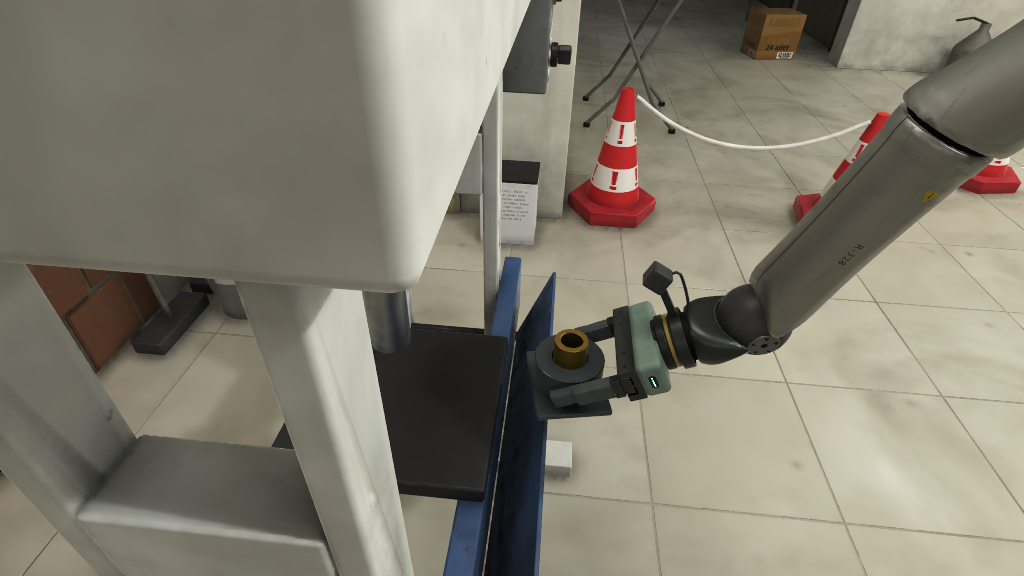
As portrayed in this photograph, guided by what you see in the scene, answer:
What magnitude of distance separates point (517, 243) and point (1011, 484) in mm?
1502

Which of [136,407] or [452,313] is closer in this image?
[136,407]

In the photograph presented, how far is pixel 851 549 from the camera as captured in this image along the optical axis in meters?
1.119

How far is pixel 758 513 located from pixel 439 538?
690mm

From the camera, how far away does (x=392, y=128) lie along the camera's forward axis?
0.117 metres

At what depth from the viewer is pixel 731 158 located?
2692mm

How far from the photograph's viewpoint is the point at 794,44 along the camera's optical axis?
13.671 feet

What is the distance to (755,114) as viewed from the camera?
3.214 m

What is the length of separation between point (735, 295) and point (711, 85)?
11.660 ft

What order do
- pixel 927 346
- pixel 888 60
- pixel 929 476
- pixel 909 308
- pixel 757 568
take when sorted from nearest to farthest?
pixel 757 568, pixel 929 476, pixel 927 346, pixel 909 308, pixel 888 60

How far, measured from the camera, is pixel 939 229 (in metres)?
2.178

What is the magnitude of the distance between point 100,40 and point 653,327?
0.557m

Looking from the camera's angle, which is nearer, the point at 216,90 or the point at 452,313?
the point at 216,90

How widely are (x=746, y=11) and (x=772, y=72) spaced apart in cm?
240.0

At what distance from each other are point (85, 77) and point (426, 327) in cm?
93.7

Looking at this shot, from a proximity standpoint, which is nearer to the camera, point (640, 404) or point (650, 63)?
point (640, 404)

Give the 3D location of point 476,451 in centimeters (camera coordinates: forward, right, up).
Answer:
(64.5, -4.2, -19.5)

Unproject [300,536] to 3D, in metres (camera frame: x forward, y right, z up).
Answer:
(0.298, -0.117, -0.137)

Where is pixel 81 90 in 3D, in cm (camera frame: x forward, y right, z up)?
(11.6, -9.2, 4.2)

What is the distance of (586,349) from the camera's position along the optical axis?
0.625 m

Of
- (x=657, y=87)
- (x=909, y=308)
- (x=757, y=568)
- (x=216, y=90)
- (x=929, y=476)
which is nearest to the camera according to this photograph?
(x=216, y=90)

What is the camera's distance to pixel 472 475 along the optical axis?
61.9 cm

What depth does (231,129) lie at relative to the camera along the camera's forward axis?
0.118m
